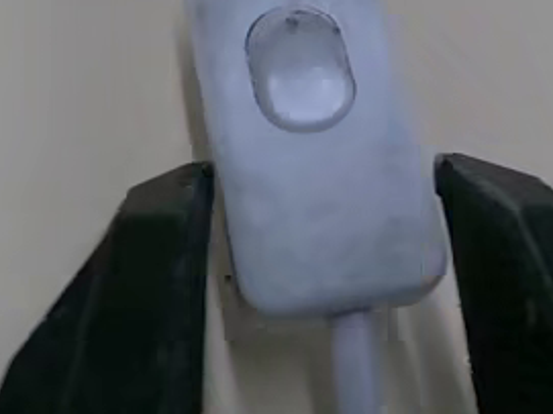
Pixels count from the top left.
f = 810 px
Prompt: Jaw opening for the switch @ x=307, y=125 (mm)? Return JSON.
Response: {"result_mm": 12}

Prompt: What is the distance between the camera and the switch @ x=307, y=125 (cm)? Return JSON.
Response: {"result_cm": 9.2}

